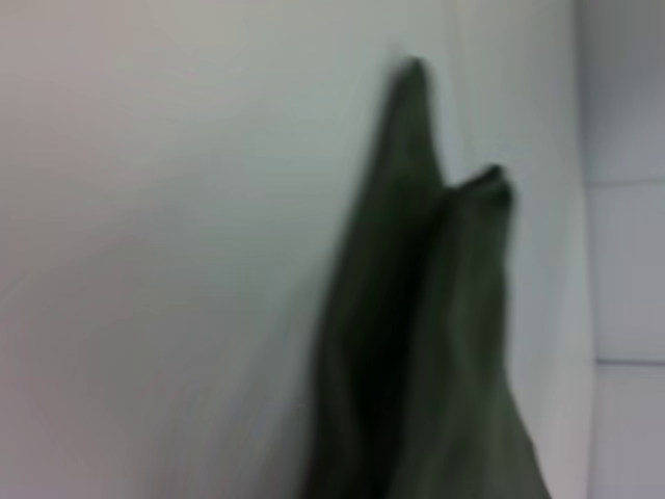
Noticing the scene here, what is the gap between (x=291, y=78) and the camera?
0.18m

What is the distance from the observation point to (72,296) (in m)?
0.11

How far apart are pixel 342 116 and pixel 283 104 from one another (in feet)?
0.14

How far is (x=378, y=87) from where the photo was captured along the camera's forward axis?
0.25m

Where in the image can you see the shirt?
[436, 344]

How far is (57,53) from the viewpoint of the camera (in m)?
0.11

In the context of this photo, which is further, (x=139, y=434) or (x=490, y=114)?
(x=490, y=114)

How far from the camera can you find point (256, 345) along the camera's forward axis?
167 mm

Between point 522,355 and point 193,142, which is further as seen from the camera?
point 522,355

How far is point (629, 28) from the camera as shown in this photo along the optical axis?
2.660 ft

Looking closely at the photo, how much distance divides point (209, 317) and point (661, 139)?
904mm

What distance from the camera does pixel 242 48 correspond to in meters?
0.16

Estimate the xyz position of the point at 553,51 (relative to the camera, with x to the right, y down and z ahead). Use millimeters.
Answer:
(255, -227, 716)

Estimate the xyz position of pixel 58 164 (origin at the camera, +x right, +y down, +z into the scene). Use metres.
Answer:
(-0.046, -0.015, 0.110)

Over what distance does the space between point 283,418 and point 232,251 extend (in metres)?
0.05

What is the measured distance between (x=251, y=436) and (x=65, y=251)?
0.247 ft

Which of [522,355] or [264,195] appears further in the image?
[522,355]

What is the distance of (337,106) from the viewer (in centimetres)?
21.2
